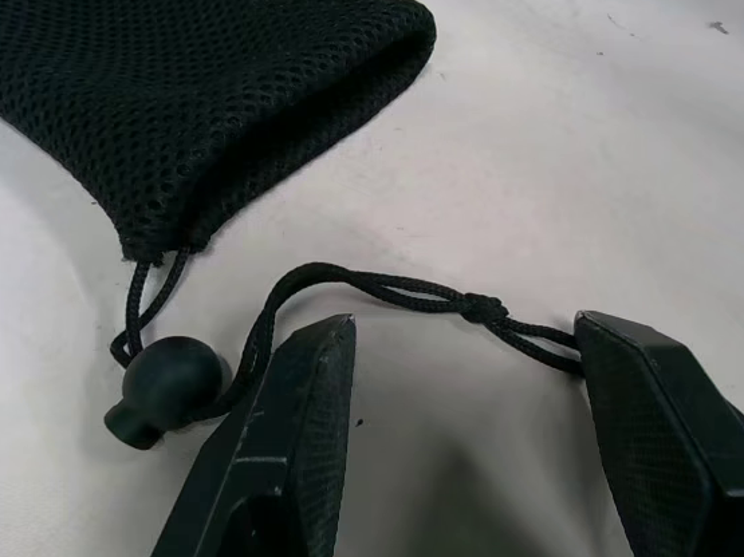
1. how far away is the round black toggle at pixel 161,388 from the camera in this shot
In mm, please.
88 mm
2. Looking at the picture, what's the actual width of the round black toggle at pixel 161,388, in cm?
1.4 cm
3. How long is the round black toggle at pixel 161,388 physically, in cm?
2.2 cm
